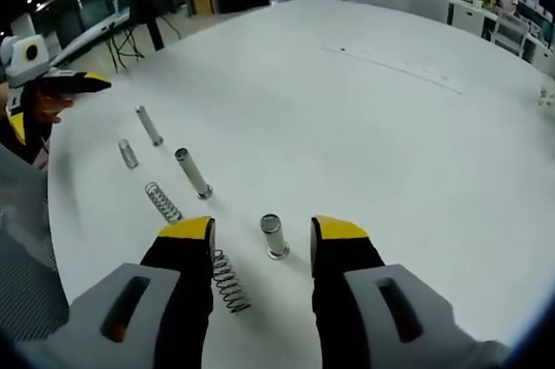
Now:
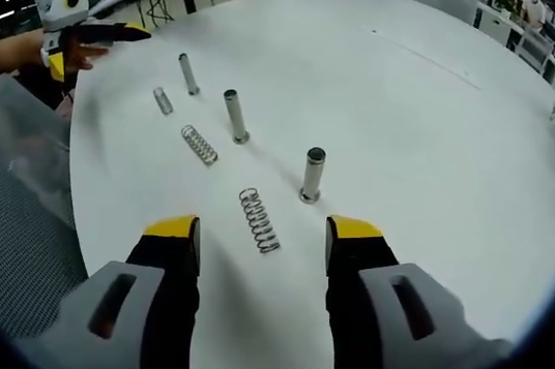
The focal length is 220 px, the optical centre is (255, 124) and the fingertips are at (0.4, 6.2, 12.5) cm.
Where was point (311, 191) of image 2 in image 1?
[277, 248]
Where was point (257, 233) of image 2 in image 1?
[225, 294]
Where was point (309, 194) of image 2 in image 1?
[276, 251]
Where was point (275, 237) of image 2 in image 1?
[245, 296]
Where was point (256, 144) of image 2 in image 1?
[219, 198]
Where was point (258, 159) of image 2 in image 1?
[222, 214]
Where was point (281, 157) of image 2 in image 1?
[245, 211]
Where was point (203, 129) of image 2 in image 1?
[166, 186]
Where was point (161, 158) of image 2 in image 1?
[128, 217]
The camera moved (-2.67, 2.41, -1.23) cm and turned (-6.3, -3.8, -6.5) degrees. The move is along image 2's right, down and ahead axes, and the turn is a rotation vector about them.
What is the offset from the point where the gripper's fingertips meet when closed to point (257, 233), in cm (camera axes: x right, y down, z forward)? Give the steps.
In image 1: (225, 294)
Lens distortion: too large to triangulate
Depth ≈ 15.2 cm
Right of the camera ≈ 0.1 cm
Down from the camera ≈ 8.2 cm
From the fingertips = (right, down, depth) - fingertips = (0.1, 8.2, 15.2) - (0.4, 6.2, 12.5) = (-0.3, 2.0, 2.7) cm
Would closing now pinch that exact spot? no
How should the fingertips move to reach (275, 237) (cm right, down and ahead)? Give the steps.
In image 1: (245, 296)
Lens distortion: too large to triangulate
Depth ≈ 14.8 cm
Right of the camera ≈ 1.5 cm
Down from the camera ≈ 8.4 cm
From the fingertips = (right, down, depth) - fingertips = (1.5, 8.4, 14.8) - (0.4, 6.2, 12.5) = (1.1, 2.2, 2.3) cm
Would closing now pinch that exact spot? no
